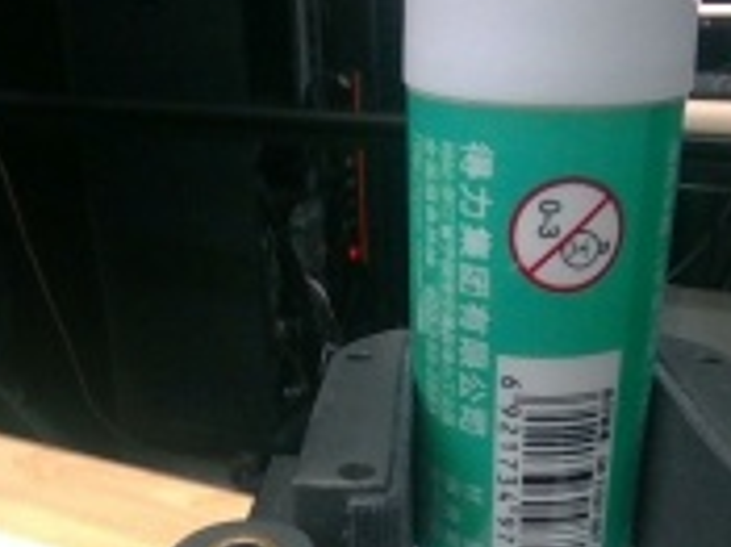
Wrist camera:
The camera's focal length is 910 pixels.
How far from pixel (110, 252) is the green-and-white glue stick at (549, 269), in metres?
Close to 1.37 meters.
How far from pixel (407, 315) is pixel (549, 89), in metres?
Close to 1.99 meters.
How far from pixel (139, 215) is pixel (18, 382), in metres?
Close to 0.31 meters.
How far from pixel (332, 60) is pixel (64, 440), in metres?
Close to 0.97 meters.
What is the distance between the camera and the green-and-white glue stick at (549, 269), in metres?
About 0.07 meters from the camera.
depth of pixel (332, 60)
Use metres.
Pixel (332, 60) sits about 1.96 meters away.
